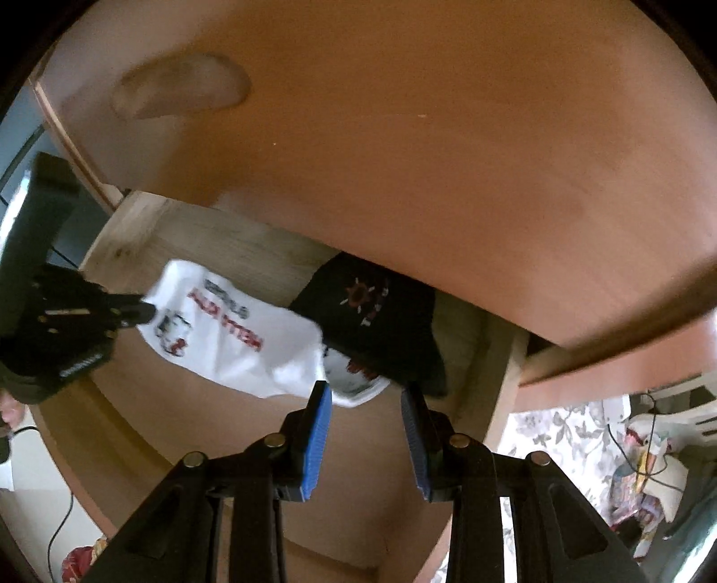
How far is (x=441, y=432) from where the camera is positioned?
0.080m

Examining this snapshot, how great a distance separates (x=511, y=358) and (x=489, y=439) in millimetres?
49

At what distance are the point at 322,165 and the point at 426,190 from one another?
3.4 centimetres

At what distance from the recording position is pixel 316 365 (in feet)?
0.552

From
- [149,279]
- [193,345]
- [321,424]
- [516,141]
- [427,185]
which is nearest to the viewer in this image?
[516,141]

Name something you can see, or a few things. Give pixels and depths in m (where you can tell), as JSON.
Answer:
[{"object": "black folded garment", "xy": [377, 323]}, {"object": "floral-patterned floor covering", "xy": [565, 444], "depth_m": 0.324}]

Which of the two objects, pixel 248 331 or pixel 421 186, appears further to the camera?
pixel 248 331

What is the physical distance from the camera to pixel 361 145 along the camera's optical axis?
65mm

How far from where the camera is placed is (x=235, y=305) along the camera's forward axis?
17.8 centimetres

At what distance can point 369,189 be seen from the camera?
8.1 centimetres

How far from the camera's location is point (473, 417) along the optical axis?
15.8cm

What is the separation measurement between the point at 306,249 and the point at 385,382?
13.6 centimetres

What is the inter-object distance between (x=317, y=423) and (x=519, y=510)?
0.226ft

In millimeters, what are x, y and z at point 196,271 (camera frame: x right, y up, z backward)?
(-122, 32, -174)

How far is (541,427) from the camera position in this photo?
338 millimetres

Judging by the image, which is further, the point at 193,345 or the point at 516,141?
the point at 193,345

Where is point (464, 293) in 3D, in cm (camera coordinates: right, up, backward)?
(4.3, 0.9, -11.0)

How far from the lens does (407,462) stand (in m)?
0.178
